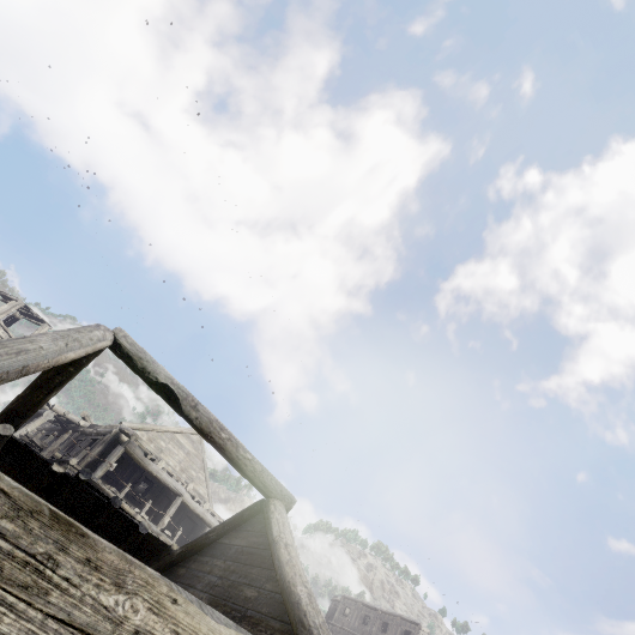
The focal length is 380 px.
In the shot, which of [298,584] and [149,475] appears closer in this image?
[298,584]

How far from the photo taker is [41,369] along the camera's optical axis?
4.62 meters

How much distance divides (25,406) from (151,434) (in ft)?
56.2

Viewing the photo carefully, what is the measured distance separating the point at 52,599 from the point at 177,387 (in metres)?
5.70

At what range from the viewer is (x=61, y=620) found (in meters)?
2.09

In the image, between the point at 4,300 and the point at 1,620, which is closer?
the point at 1,620

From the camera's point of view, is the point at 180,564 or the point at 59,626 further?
the point at 180,564

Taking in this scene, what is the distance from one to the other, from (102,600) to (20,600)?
41 centimetres

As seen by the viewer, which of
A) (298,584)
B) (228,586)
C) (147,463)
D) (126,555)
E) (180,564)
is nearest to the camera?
(126,555)

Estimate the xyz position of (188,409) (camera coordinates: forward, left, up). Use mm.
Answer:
(7591, 2535, -1875)

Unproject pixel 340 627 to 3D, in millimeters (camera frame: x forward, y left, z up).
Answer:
(37145, -2419, -31975)

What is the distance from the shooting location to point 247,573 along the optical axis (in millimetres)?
6245

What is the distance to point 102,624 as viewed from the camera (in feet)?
7.18

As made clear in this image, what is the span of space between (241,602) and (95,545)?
456 cm

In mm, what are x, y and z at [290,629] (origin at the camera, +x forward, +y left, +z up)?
(4613, 338, -3980)

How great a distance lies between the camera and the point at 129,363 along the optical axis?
748cm

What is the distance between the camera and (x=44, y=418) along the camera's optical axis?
908 inches

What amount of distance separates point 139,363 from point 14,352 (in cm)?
364

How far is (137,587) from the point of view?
2363 mm

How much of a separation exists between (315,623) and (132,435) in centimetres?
1865

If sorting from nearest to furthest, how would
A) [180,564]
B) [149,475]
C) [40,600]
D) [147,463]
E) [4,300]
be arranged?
[40,600] → [180,564] → [147,463] → [149,475] → [4,300]

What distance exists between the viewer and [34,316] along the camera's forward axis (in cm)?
2598

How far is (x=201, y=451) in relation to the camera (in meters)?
25.6
